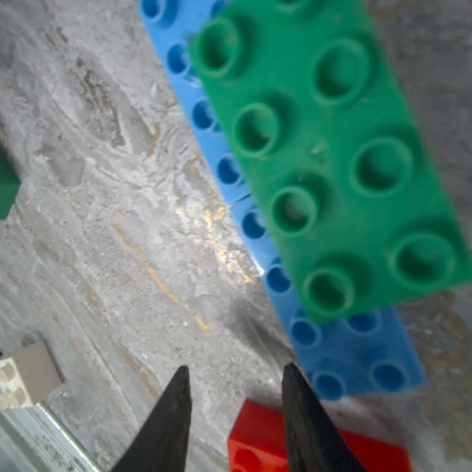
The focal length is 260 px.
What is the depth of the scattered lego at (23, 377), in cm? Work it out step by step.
Real span ≈ 3.3 cm
Edges: (12, 353), (36, 404)
Apparent span = √((36 − 12)² + (404 − 353)²) = 56 px
Distance = focal length × real span ÷ apparent span = 260 × 3.3 ÷ 56 = 15.3 cm
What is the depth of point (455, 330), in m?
0.083
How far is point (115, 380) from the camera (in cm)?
15.1
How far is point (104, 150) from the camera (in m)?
0.118
